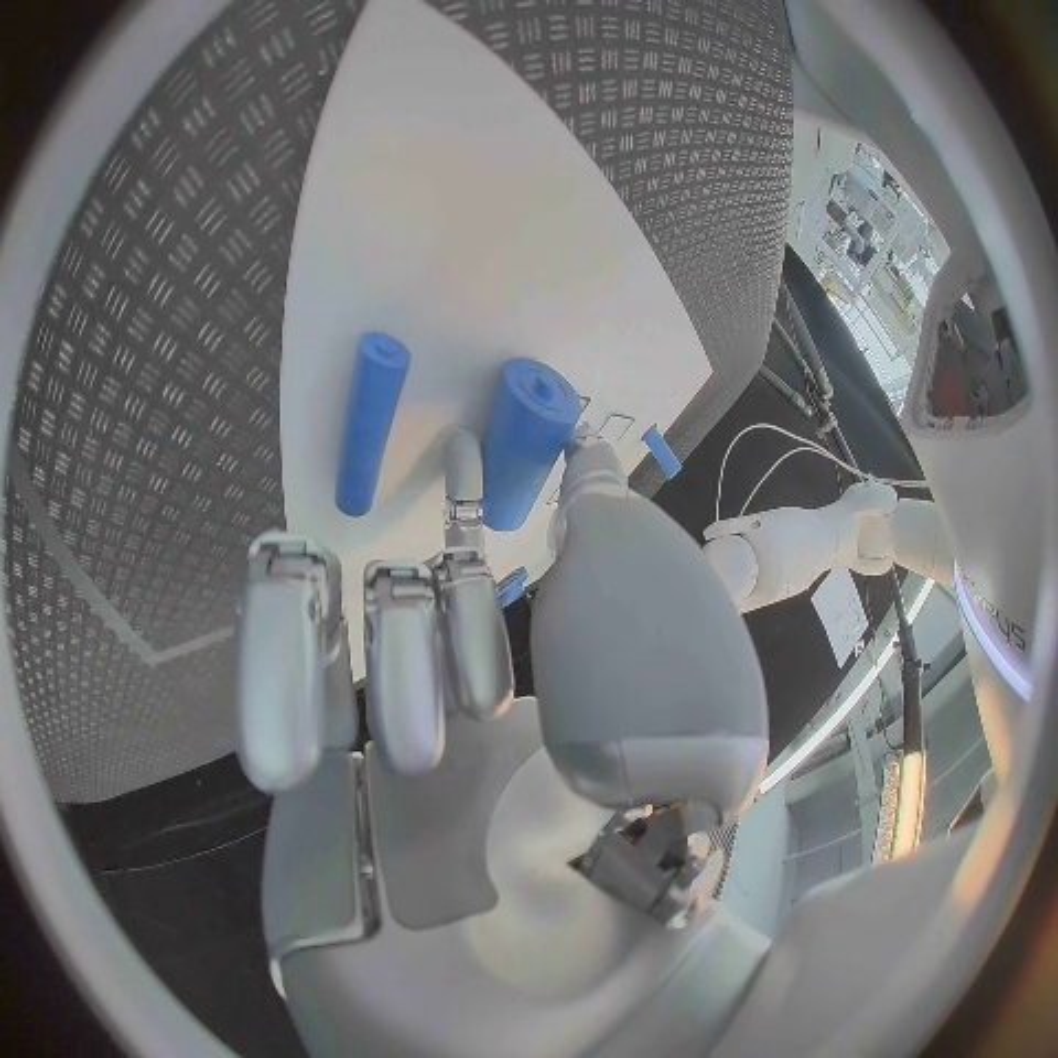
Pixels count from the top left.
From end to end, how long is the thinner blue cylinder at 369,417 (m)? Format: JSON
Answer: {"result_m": 0.048}
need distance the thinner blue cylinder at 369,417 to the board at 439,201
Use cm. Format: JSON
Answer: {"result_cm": 4.9}
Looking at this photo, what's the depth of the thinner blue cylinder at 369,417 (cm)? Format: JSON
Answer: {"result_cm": 7.2}
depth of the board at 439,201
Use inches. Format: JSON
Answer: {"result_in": 2.1}
